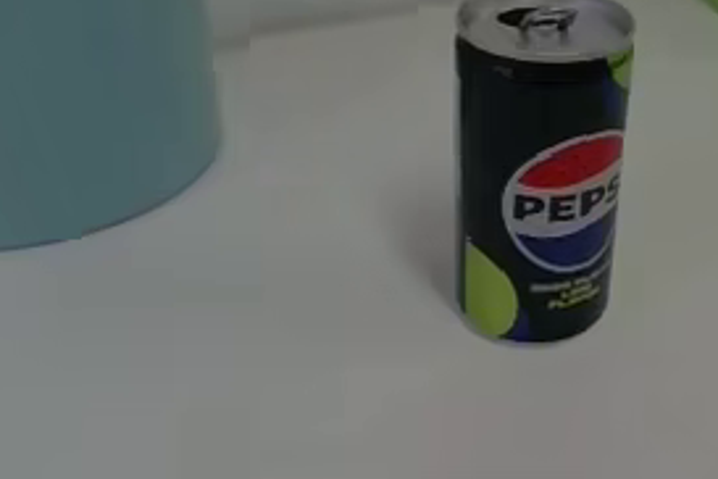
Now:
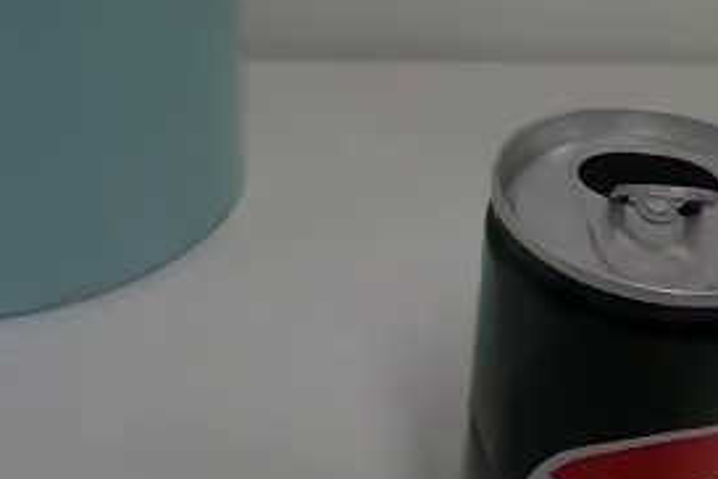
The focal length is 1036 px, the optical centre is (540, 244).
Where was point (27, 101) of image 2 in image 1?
[101, 70]
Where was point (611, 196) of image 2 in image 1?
[519, 25]
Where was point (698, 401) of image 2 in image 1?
[587, 116]
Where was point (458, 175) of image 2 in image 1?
[371, 98]
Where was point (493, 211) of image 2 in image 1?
[460, 37]
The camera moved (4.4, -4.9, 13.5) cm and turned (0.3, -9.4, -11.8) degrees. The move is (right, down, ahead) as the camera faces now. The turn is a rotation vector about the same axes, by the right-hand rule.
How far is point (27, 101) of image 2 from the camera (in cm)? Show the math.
Same point in image 1: (101, 70)
Lens distortion: small
With the camera's turn undone = (101, 70) rotated by (-0.3, 9.4, 11.8) degrees = (330, 19)
Shift in x = 330 - 27 = 303 px
Pixels from centre = 330 - 540 = -210 px
Depth = (focal length * move right - pixels from centre * move ahead) / shift = (1036 * 4.4 - (-210) * 13.5) / 303 = (4558.4 - (-2835)) / 303 = 7393.4 / 303 = 24.4 cm
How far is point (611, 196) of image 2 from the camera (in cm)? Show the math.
Same point in image 1: (519, 25)
Lens distortion: small
With the camera's turn undone = (519, 25) rotated by (-0.3, 9.4, 11.8) degrees = (734, 46)
Shift in y = 46 - 196 = -150 px
Pixels from centre = 46 - 244 = -198 px
Depth = (focal length * move down - pixels from centre * move ahead) / shift = (1036 * (-4.9) - (-198) * 13.5) / (-150) = (-5076.4 - (-2673)) / (-150) = -2403.4 / (-150) = 16.0 cm
